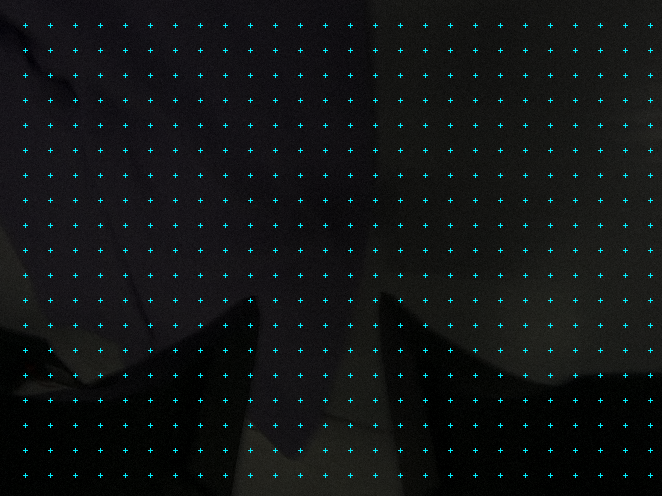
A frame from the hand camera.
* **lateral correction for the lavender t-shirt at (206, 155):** Left
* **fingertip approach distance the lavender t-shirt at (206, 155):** 0.039 metres
